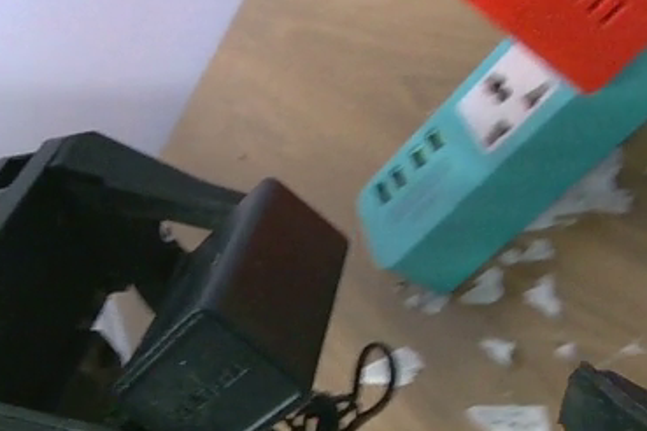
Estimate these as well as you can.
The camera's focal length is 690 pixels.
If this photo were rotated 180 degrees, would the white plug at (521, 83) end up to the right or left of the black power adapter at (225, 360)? left
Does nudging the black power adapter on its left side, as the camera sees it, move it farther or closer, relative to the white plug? closer
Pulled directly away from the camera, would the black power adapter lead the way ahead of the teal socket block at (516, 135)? no
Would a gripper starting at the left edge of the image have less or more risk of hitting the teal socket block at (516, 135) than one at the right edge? less
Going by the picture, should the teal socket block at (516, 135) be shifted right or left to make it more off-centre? right
